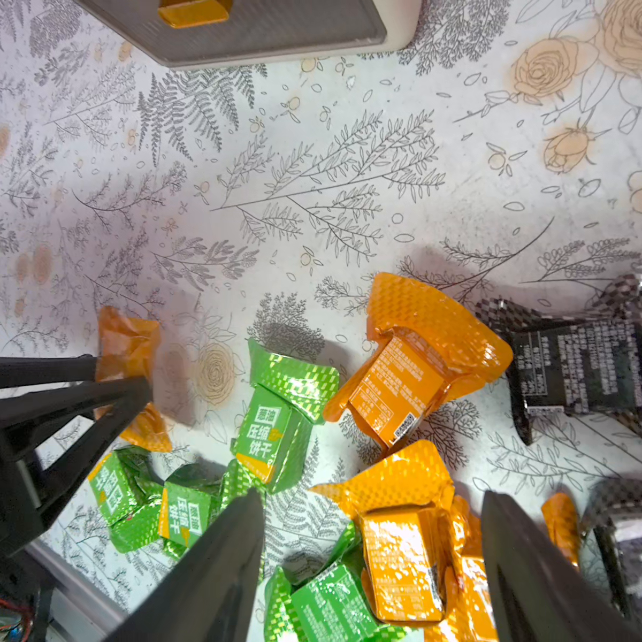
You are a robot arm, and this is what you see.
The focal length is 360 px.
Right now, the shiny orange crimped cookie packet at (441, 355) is 8.5 cm from the gripper tips.
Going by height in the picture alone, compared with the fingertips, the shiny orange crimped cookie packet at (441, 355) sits higher.
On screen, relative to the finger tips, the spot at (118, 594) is lower.
